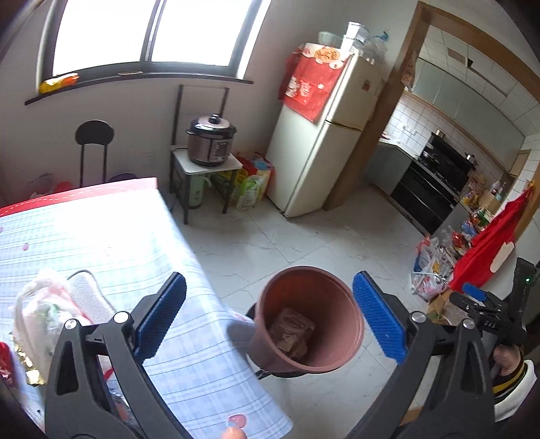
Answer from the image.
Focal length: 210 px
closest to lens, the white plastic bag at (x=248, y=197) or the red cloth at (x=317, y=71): the red cloth
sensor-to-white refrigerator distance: 1.39 m
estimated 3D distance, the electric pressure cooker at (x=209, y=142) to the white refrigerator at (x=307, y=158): 0.68 m
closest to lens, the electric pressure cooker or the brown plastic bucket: the brown plastic bucket
